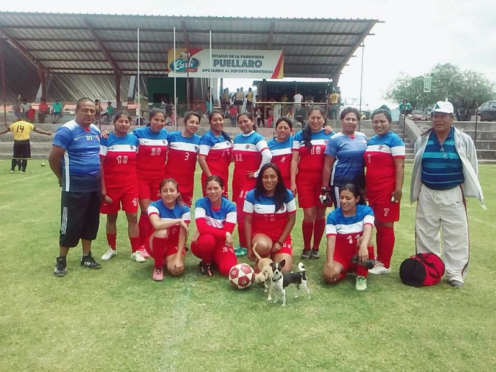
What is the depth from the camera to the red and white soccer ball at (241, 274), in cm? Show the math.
Edge pixels: (228, 275), (254, 275)
Actual size across the view ≈ 24.1 cm
Size in pixels = 254 - 228 = 26 px
Focal length ≈ 430 px
Depth = focal length * actual size / size in pixels = 430 * 24.1 / 26 = 398.6 cm
